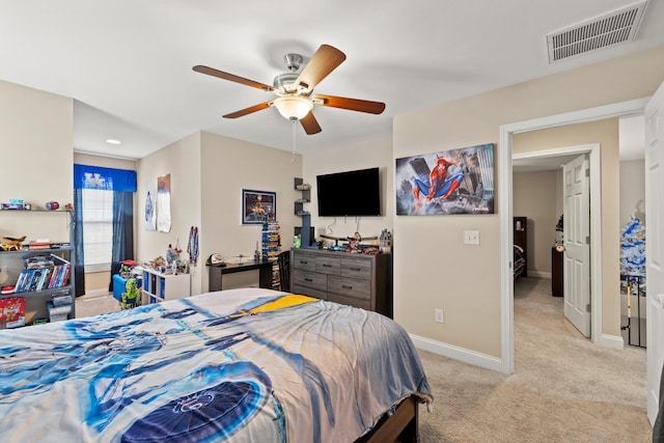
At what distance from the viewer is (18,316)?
7.79 feet

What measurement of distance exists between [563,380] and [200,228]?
3.97 metres

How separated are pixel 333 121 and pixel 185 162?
213 centimetres

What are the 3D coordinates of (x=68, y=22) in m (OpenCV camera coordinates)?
(-1.54, -1.16, 1.69)

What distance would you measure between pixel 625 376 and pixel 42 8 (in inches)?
188

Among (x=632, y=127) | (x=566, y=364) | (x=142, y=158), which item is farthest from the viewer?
(x=142, y=158)

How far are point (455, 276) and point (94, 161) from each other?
5771 mm

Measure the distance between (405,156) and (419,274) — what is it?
1260 mm

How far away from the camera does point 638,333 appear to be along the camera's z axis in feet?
10.1

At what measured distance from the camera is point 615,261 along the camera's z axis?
9.83 feet

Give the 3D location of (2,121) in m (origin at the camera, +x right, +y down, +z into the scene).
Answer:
(-2.68, -0.81, 2.36)

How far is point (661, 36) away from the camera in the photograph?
1.80 meters

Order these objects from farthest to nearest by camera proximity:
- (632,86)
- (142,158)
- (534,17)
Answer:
(142,158), (632,86), (534,17)

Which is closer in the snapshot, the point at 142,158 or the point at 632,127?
the point at 632,127

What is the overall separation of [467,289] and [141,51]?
10.5ft

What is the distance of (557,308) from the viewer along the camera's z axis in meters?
4.24

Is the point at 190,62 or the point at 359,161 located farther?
the point at 359,161

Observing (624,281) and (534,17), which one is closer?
(534,17)

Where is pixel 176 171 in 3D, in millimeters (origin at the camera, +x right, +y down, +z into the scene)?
(-2212, -710, 4125)

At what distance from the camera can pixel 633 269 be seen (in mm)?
3242

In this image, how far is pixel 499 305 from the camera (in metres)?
2.53

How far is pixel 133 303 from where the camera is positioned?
13.1 ft

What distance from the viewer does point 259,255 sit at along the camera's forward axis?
14.0 feet
